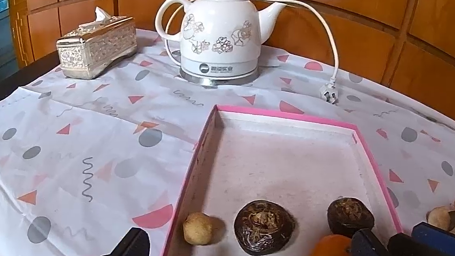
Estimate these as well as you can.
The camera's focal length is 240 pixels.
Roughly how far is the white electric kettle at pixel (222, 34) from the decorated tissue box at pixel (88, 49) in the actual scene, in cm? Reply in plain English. Best guess: 27.1cm.
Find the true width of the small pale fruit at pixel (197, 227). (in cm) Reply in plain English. Probably around 2.2cm.
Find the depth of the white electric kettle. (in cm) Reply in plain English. Estimated at 34.2cm.
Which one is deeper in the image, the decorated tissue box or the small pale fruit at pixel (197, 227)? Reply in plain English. Farther: the decorated tissue box
